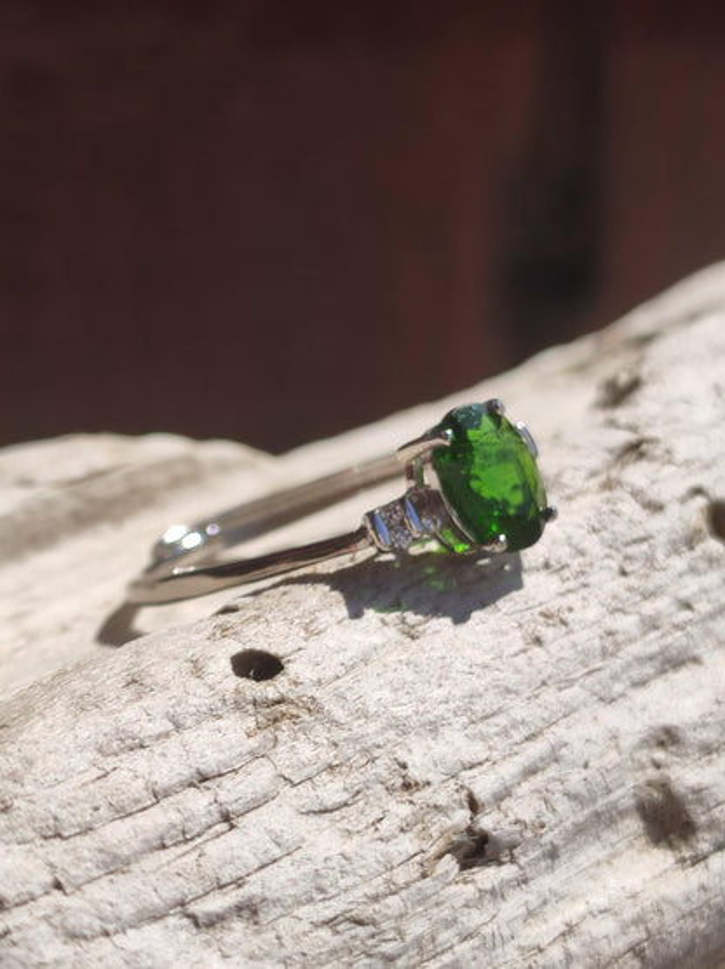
[request] please estimate depth for the ring at [434, 504]
Report lengths in inches.
[reply] approx. 3.4 inches
[request] Need to know how long the ring at [434, 504] is before moving on. Report lengths in inches.
[reply] approx. 0.9 inches
[request] camera to the green gemstone at [490, 478] distance pls
Report lengths in inches.
[reply] approx. 3.4 inches
